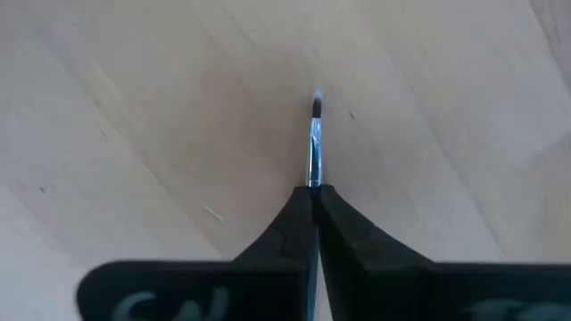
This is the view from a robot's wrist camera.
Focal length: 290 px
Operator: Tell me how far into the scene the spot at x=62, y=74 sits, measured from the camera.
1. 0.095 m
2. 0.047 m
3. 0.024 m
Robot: 1
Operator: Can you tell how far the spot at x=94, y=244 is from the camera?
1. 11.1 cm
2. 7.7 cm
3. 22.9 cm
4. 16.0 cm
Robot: 1
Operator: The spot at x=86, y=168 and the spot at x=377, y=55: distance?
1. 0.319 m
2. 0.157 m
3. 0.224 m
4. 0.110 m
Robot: 4
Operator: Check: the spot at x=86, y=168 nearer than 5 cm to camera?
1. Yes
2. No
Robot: 2
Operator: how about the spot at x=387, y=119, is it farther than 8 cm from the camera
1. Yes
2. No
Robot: 1
